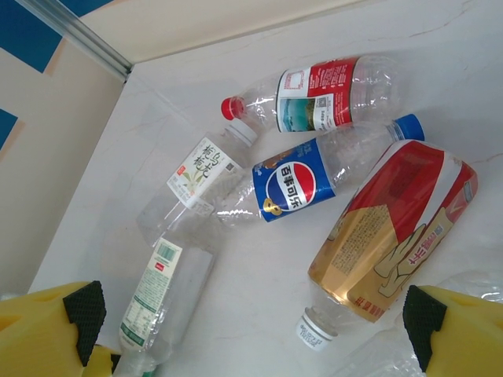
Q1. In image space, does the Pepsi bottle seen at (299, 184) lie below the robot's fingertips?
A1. No.

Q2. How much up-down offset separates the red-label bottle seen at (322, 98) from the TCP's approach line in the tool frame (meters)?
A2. Up: 0.009 metres.

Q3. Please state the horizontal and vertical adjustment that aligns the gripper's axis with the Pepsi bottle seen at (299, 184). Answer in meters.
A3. Right: 0.045 metres / down: 0.062 metres.

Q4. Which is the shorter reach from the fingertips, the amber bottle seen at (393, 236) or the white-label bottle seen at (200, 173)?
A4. The amber bottle.

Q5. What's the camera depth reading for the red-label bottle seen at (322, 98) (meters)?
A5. 0.333 metres.

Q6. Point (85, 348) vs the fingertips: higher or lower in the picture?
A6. Lower.

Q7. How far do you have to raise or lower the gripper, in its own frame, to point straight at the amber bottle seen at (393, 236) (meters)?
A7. Down: 0.058 metres.

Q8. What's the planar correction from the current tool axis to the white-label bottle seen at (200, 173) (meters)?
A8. Left: 0.065 metres / down: 0.082 metres.

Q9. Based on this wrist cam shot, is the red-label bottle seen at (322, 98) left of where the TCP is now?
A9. No.

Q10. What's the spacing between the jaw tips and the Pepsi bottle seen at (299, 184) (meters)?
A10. 0.219 metres.

